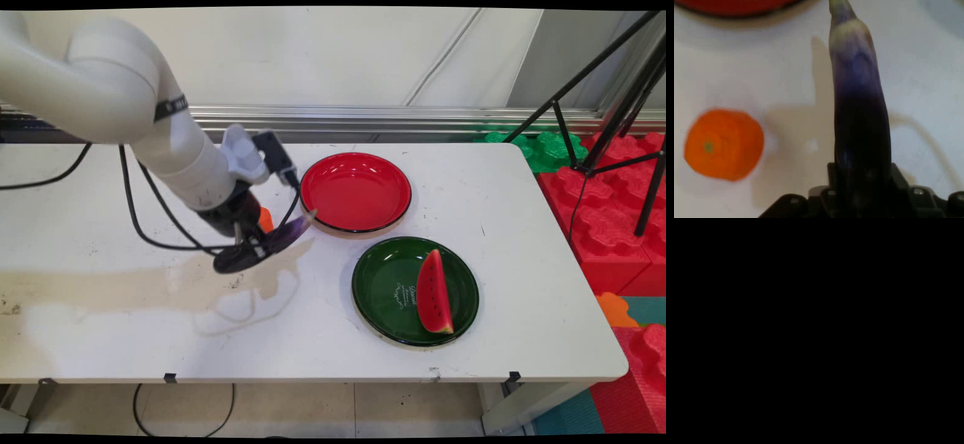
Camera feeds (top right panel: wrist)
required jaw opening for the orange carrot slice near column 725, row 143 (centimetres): 6.7
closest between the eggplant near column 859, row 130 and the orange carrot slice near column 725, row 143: eggplant
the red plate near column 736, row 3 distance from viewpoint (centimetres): 29.4
